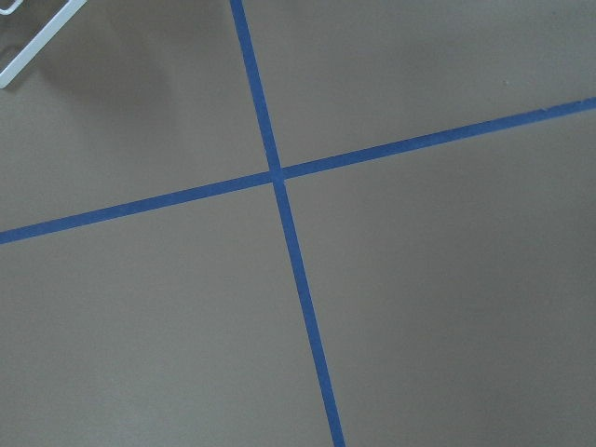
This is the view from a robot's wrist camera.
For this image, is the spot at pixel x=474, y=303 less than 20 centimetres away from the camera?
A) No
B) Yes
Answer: A) No
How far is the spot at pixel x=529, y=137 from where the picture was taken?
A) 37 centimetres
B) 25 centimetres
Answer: A) 37 centimetres
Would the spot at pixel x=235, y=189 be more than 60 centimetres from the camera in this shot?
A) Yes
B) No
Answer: B) No
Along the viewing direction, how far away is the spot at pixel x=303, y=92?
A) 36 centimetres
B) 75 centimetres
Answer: A) 36 centimetres
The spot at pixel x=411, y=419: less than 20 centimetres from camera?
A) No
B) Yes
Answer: A) No
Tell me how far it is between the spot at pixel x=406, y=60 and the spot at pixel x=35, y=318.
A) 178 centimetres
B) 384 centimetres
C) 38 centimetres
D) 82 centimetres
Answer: C) 38 centimetres
